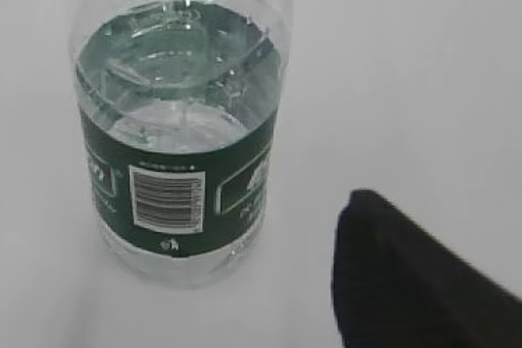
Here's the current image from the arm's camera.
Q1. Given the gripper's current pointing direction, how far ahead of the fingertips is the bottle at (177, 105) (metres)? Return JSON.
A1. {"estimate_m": 0.052}

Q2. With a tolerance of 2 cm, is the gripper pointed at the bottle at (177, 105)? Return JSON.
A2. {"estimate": true}

